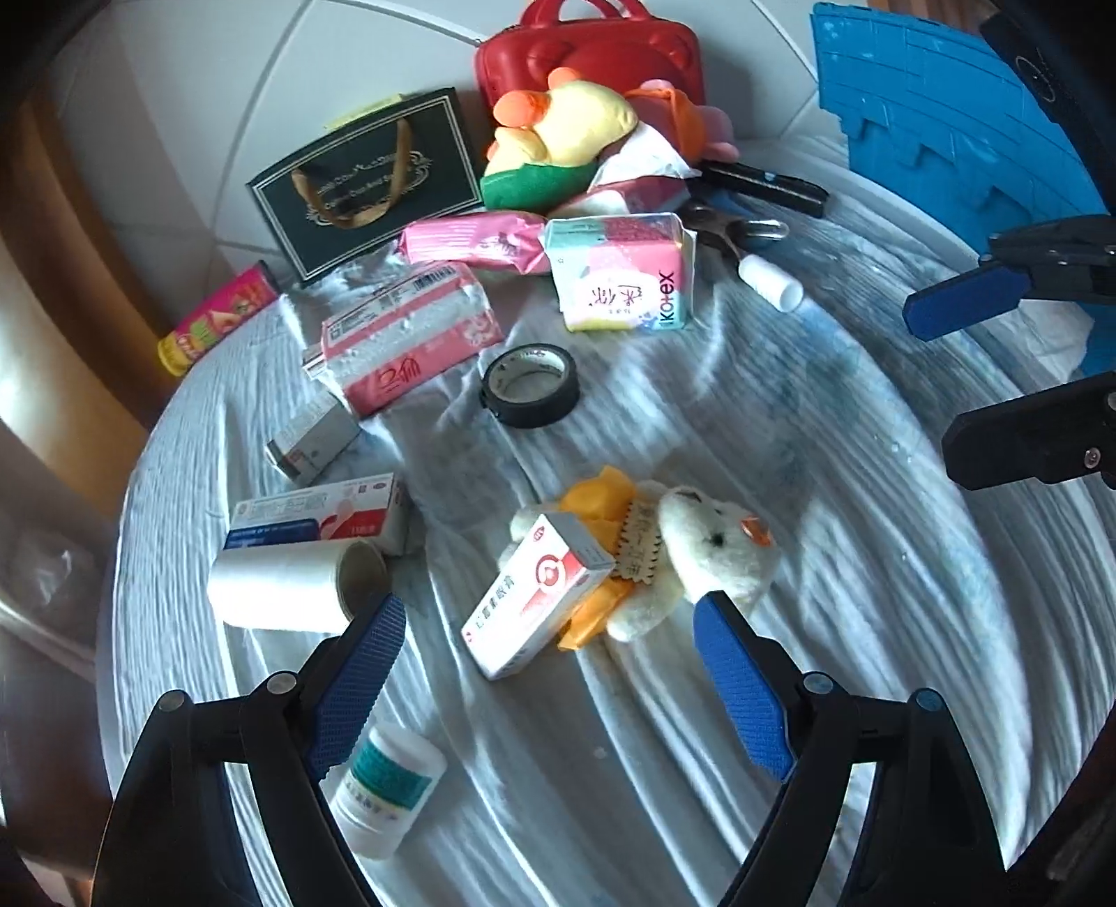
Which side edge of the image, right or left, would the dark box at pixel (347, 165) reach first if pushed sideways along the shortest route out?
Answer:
left
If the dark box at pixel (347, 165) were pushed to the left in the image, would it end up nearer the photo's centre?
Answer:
no
